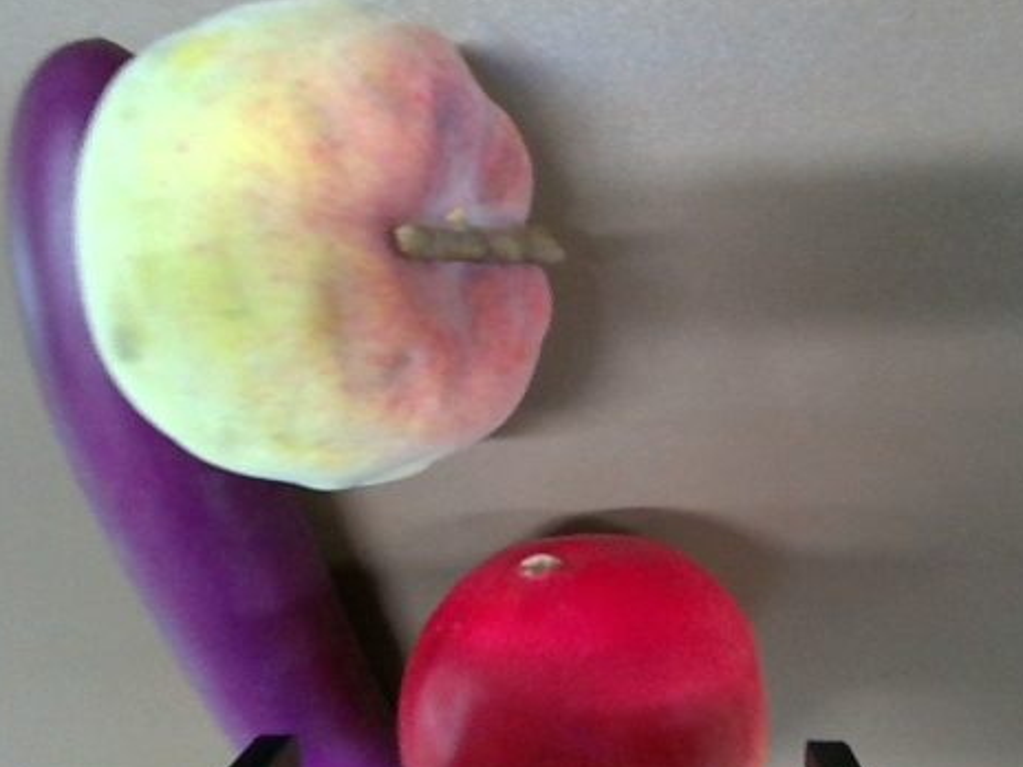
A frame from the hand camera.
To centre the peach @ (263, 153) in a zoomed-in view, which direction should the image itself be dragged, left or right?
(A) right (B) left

A

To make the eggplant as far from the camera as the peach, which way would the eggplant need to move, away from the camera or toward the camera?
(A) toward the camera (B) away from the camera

A

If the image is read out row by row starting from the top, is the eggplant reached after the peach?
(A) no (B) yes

B

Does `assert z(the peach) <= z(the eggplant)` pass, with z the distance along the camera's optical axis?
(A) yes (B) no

A

